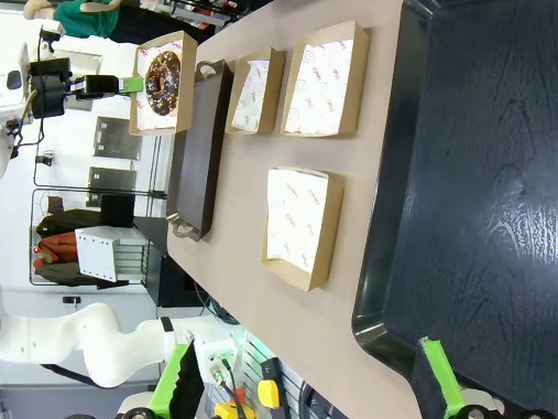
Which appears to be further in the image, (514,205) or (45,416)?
(45,416)

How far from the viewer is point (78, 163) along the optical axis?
11.943ft

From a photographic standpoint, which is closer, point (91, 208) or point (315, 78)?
point (315, 78)

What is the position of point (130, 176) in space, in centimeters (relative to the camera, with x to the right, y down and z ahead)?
(-155.4, -35.5, 399.0)

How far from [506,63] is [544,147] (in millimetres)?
84

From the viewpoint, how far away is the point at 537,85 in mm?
266

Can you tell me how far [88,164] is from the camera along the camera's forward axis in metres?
3.702

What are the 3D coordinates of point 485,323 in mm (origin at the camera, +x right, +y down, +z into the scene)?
(172, 93, 293)

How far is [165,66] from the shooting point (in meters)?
0.536

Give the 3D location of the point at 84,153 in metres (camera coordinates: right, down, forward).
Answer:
(-1.944, -0.578, 3.656)

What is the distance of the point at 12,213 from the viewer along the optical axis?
3.303 meters

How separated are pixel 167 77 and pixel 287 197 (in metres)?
0.242

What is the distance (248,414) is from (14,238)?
11.577ft

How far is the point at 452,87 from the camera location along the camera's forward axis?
13.47 inches

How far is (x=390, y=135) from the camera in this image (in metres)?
0.381

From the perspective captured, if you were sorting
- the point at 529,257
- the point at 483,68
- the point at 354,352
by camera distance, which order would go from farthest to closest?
the point at 354,352
the point at 483,68
the point at 529,257

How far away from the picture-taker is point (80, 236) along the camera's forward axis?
1955 millimetres

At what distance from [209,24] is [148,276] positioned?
6.266 ft

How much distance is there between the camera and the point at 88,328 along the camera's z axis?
835 mm

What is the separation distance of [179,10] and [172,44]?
2498mm

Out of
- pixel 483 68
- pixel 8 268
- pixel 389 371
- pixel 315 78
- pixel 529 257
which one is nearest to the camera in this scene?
pixel 529 257

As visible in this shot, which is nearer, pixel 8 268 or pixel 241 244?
pixel 241 244

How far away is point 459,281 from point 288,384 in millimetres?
570
